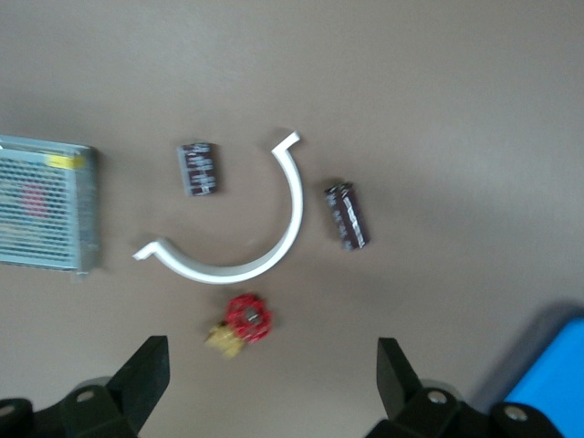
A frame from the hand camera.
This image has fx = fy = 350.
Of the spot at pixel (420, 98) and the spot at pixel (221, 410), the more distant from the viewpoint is the spot at pixel (221, 410).
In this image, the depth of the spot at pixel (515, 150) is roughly thirty-four centimetres.
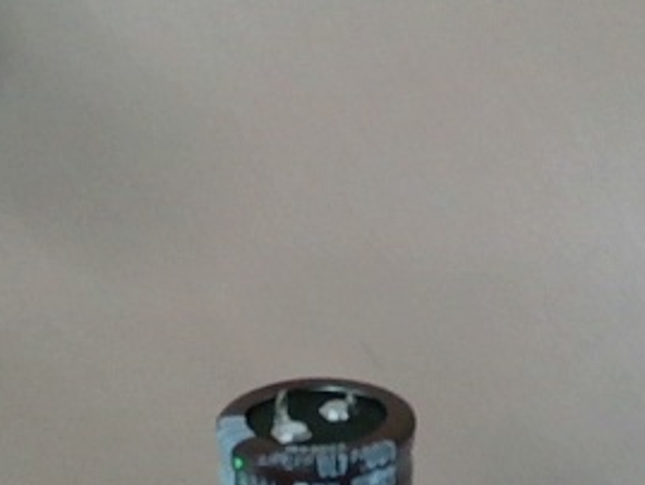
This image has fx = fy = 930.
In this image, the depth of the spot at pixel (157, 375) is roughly thirty-one centimetres.
